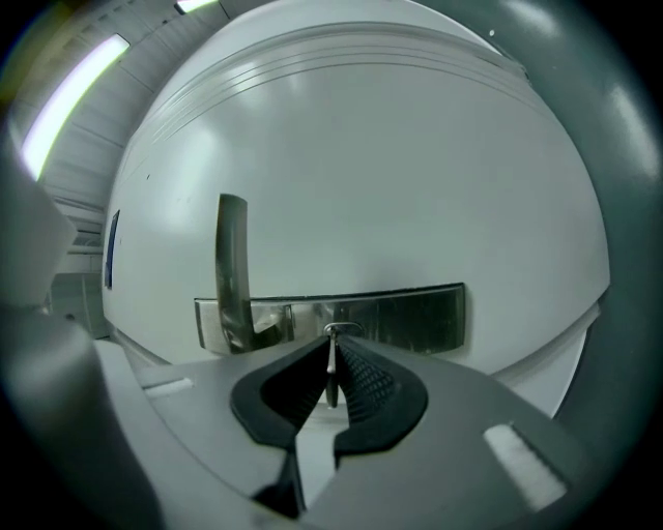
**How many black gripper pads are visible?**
Two pads.

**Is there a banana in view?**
No, there is no banana in view.

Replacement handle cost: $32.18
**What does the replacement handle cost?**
The replacement handle costs $32.18.

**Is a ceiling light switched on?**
Yes, a bright ceiling light is on at the upper left.

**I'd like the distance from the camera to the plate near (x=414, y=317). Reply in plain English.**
From the viewpoint of this photo, the plate near (x=414, y=317) is 14.0 cm away.

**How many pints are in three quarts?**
There are six pints in three quarts.

